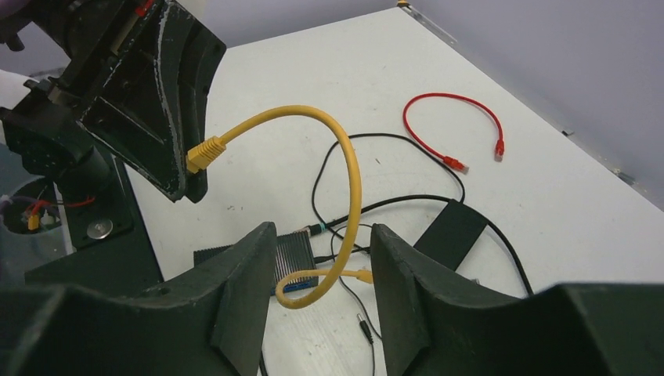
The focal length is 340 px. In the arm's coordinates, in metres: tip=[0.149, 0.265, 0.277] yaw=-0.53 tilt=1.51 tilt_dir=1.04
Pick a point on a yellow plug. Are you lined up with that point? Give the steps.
Yellow plug: at (203, 153)
Spot straight below the gripper: (308, 354)
Gap right in the image ≈ -0.075 m
Gap up in the image ≈ 0.072 m
Image right, in the arm's axes = (cos(yaw), sin(yaw)) = (cos(-0.53), sin(-0.53)) = (0.863, -0.506)
Image up, in the arm's axes = (-sin(yaw), cos(yaw)) = (0.506, 0.863)
Move = gap right × image right + gap up × image up = -0.075 × (0.863, -0.506) + 0.072 × (0.506, 0.863) = (-0.028, 0.100) m
Target = tip + move = (0.149, 0.265) + (-0.028, 0.100) = (0.121, 0.365) m
Length of the move = √((-0.028)² + 0.100²) = 0.104 m
Lined up (within 0.02 m)? 0.104 ≥ 0.02, so no
